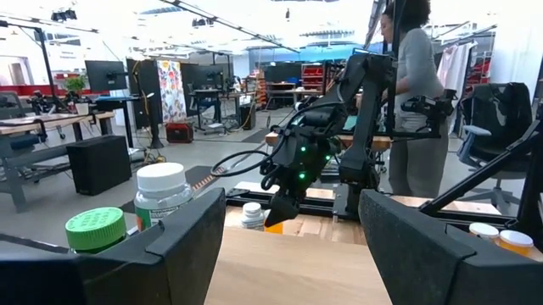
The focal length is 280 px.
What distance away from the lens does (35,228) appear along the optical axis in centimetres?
218.1

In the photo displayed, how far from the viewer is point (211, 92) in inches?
205.58

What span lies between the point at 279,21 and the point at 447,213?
500.1cm

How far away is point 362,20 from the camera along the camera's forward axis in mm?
4811

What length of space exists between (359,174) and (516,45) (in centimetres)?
430.4

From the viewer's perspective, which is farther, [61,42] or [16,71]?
[61,42]

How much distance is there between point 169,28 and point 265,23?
182.7 cm

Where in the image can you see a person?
(421, 68)

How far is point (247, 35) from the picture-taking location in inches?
201.54

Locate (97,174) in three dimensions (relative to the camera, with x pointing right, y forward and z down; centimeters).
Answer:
(-181.0, 281.5, 21.1)

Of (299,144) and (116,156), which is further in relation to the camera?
(116,156)

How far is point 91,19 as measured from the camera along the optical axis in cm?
465.7

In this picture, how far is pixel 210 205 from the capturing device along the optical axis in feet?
0.29

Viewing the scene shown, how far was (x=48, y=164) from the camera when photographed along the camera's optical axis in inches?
130.53

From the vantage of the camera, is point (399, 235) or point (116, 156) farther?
point (116, 156)

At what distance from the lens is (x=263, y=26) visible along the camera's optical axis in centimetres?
502.1

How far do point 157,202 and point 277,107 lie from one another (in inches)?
209.89

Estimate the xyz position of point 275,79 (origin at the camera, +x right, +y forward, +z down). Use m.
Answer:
(0.041, 5.270, -1.448)
